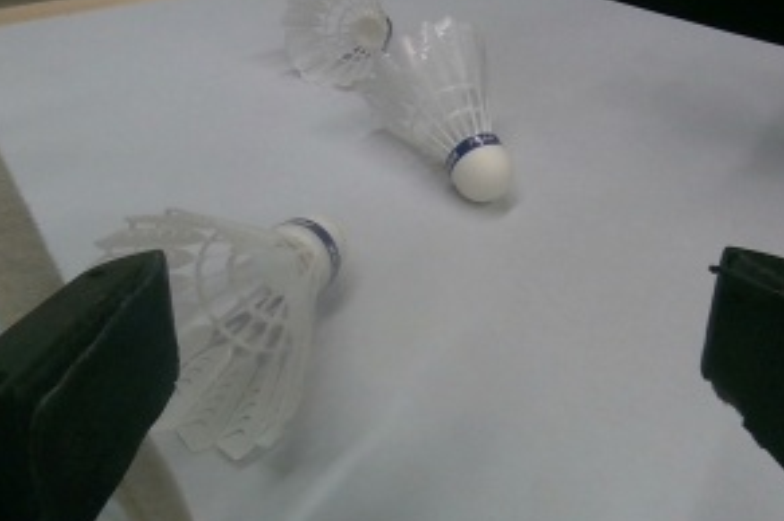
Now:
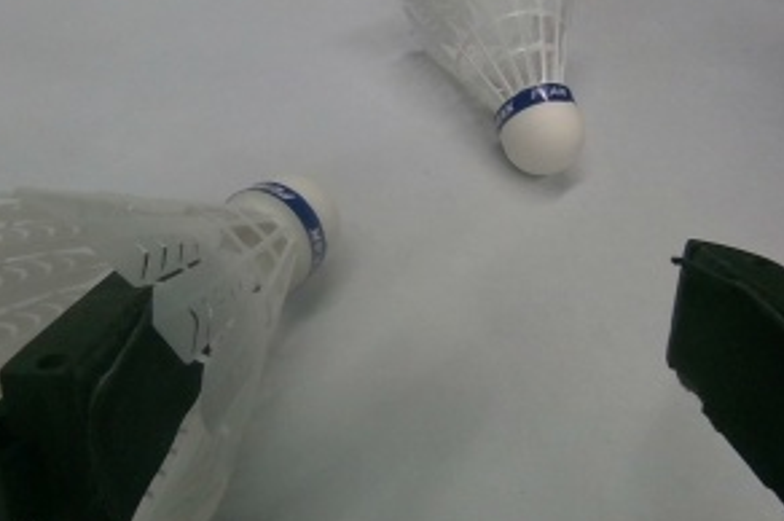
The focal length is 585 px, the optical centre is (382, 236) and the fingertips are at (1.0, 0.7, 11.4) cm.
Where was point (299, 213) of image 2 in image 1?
[319, 234]
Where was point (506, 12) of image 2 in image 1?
[440, 88]
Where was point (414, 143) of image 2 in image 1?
[388, 193]
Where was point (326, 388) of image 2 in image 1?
[355, 365]
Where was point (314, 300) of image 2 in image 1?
[334, 303]
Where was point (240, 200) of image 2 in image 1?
[279, 229]
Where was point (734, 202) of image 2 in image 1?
[639, 206]
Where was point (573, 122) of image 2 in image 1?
[504, 159]
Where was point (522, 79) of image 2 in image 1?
[460, 134]
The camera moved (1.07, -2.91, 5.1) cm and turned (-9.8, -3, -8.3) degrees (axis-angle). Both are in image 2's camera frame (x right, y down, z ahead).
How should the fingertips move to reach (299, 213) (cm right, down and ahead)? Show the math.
Match in image 1: (319, 234)
Lens distortion: small
With the camera's turn undone = (319, 234) rotated by (9.8, 3, 8.3) degrees = (357, 126)
Shift in y = 126 − 213 = -87 px
Pixels from centre = 126 − 236 = -110 px
Depth = (focal length × move down − pixels from centre × move ahead) / shift = (585 × (-2.91) − (-110) × 5.1) / (-87) = (-1702.35 − (-561)) / (-87) = -1141.35 / (-87) = 13.1 cm
Right of the camera = (x − centre x) × depth / focal length = (299 − 382) × 13.1 / 585 = -1.9 cm
Down from the camera = (y − centre y) × depth / focal length = (213 − 236) × 13.1 / 585 = -0.5 cm
From the fingertips = (right, down, depth) − fingertips = (-1.9, -0.5, 13.1) − (1.0, 0.7, 11.4) = (-2.9, -1.2, 1.7) cm
Would the fingertips close on that exact spot? no
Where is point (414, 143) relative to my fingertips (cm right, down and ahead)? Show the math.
Match in image 1: (388, 193)
Lens distortion: small
With the camera's turn undone = (388, 193) rotated by (9.8, 3, 8.3) degrees = (433, 94)
Shift in y = 94 − 143 = -49 px
Pixels from centre = 94 − 236 = -142 px
Depth = (focal length × move down − pixels from centre × move ahead) / shift = (585 × (-2.91) − (-142) × 5.1) / (-49) = (-1702.35 − (-724.2)) / (-49) = -978.15 / (-49) = 20.0 cm
Right of the camera = (x − centre x) × depth / focal length = (414 − 382) × 20.0 / 585 = 1.1 cm
Down from the camera = (y − centre y) × depth / focal length = (143 − 236) × 20.0 / 585 = -3.2 cm
From the fingertips = (right, down, depth) − fingertips = (1.1, -3.2, 20.0) − (1.0, 0.7, 11.4) = (0.1, -3.9, 8.6) cm
Would the fingertips close on that exact spot? no
